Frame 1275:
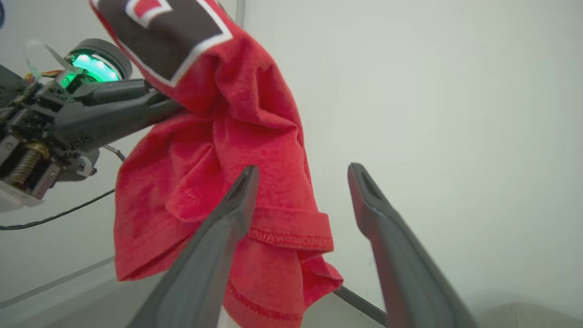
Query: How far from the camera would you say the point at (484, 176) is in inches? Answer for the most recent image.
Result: 16.7
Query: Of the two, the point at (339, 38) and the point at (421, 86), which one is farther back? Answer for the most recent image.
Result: point at (339, 38)
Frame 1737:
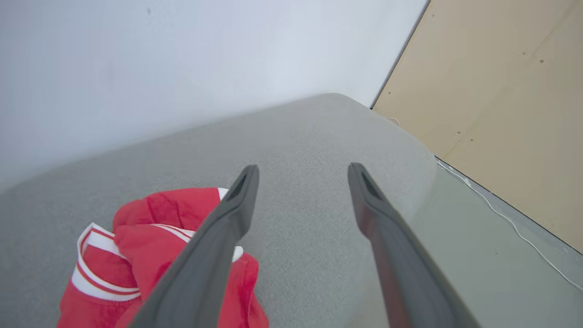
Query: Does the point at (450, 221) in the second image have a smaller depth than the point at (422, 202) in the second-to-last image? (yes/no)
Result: No.
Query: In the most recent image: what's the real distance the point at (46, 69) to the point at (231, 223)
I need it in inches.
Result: 18.9
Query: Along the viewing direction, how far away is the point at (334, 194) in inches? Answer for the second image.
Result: 18.8
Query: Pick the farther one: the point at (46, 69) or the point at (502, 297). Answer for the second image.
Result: point at (502, 297)
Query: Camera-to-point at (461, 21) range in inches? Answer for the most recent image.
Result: 39.8
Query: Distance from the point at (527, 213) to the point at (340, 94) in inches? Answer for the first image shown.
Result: 17.4
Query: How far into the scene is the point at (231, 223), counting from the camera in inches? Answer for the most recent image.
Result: 3.1
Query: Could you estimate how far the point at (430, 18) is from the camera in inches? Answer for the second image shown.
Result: 41.7
